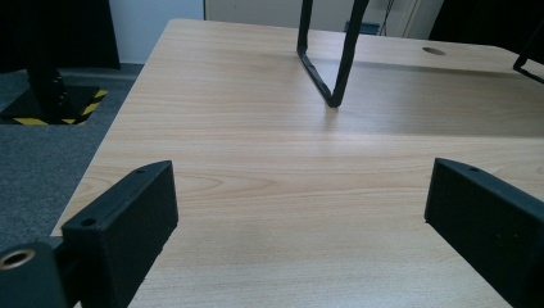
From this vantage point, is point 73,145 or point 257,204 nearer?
point 257,204

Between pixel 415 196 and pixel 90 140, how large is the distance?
136.3 centimetres

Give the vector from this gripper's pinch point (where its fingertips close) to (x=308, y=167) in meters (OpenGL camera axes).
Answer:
(0.021, -0.003, -0.118)

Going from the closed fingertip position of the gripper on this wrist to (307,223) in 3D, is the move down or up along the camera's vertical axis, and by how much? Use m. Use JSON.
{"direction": "down", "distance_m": 0.039}

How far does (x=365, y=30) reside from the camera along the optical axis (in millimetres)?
1655

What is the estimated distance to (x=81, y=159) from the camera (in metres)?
1.12

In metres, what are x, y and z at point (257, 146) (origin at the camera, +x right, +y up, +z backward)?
(-0.013, 0.006, -0.245)

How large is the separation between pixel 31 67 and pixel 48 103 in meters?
0.18

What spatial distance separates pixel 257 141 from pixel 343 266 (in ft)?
0.42

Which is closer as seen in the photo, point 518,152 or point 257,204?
point 257,204

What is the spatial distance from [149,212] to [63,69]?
2.14 meters

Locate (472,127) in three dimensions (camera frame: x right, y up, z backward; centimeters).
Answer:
(23.6, 3.1, -32.4)

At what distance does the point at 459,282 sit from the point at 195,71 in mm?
341

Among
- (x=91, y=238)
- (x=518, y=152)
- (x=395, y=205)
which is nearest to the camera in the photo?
(x=91, y=238)

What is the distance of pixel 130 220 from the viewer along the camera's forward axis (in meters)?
0.07

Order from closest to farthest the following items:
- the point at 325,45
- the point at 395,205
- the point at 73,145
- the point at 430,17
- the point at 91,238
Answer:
the point at 91,238
the point at 395,205
the point at 325,45
the point at 73,145
the point at 430,17

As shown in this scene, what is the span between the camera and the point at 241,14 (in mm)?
1497

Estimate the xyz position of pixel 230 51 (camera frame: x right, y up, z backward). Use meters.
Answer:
(-0.065, 0.158, -0.431)

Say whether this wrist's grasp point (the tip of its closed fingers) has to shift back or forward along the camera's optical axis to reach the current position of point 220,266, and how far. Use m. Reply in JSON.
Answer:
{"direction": "forward", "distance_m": 0.040}

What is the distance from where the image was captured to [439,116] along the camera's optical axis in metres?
0.34

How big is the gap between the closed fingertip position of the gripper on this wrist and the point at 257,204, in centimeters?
8.6

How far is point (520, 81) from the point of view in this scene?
1.616ft

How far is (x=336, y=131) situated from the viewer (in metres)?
0.28

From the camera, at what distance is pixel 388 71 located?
0.45m

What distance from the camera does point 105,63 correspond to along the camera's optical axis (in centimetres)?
140.3

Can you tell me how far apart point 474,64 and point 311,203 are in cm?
54.6

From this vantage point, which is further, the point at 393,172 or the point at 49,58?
the point at 49,58
